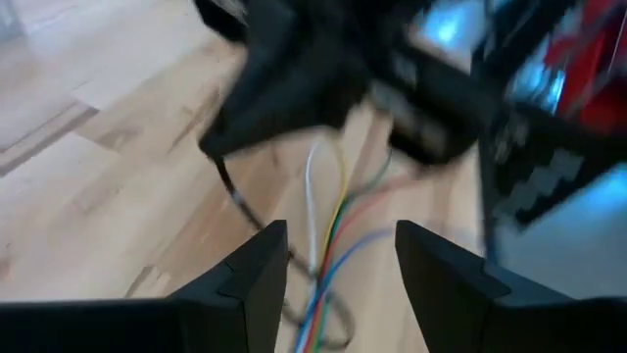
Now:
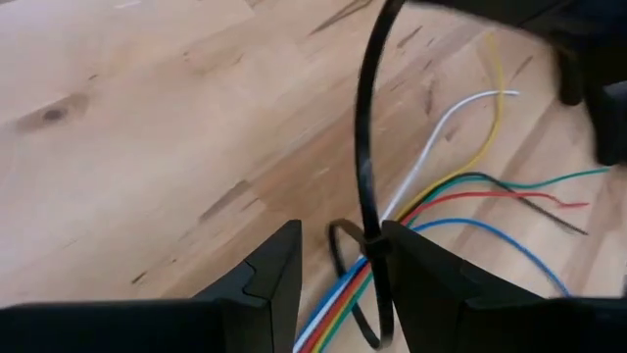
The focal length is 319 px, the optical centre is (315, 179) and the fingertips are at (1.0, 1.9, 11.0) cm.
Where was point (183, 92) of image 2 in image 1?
[81, 228]
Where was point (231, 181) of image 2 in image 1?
[138, 269]
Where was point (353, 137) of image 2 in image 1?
[225, 199]
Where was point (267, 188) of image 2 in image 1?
[168, 263]
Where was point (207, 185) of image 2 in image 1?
[119, 280]
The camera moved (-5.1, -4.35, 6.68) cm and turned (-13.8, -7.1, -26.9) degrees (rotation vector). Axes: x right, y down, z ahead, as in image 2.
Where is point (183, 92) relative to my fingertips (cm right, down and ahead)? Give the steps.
Match in image 1: (81, 228)
Lens distortion: small
With the camera's turn undone = (81, 228) rotated by (13.8, 7.1, 26.9) degrees = (150, 55)
Shift in y = 55 − 92 = -37 px
Pixels from centre = 55 − 179 = -124 px
Depth = (focal length × move down − pixels from centre × move ahead) ÷ shift = (319 × (-4.35) − (-124) × 6.68) ÷ (-37) = (-1387.65 − (-828.32)) ÷ (-37) = -559.33 ÷ (-37) = 15.1 cm
Right of the camera = (x − centre x) × depth ÷ focal length = (183 − 315) × 15.1 ÷ 319 = -6.2 cm
Down from the camera = (y − centre y) × depth ÷ focal length = (92 − 179) × 15.1 ÷ 319 = -4.1 cm
From the fingertips = (right, down, depth) − fingertips = (-6.2, -4.1, 15.1) − (1.0, 1.9, 11.0) = (-7.2, -6.0, 4.1) cm
Would the fingertips close on that exact spot? no
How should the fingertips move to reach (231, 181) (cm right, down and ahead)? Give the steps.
Match in image 1: (138, 269)
Lens distortion: small
With the camera's turn undone = (138, 269) rotated by (13.8, 7.1, 26.9) degrees = (184, 116)
Shift in y = 116 − 181 = -65 px
Pixels from centre = 116 − 179 = -63 px
Depth = (focal length × move down − pixels from centre × move ahead) ÷ shift = (319 × (-4.35) − (-63) × 6.68) ÷ (-65) = (-1387.65 − (-420.84)) ÷ (-65) = -966.81 ÷ (-65) = 14.9 cm
Right of the camera = (x − centre x) × depth ÷ focal length = (231 − 315) × 14.9 ÷ 319 = -3.9 cm
Down from the camera = (y − centre y) × depth ÷ focal length = (181 − 179) × 14.9 ÷ 319 = 0.1 cm
From the fingertips = (right, down, depth) − fingertips = (-3.9, 0.1, 14.9) − (1.0, 1.9, 11.0) = (-4.9, -1.8, 3.9) cm
Would the fingertips close on that exact spot? no
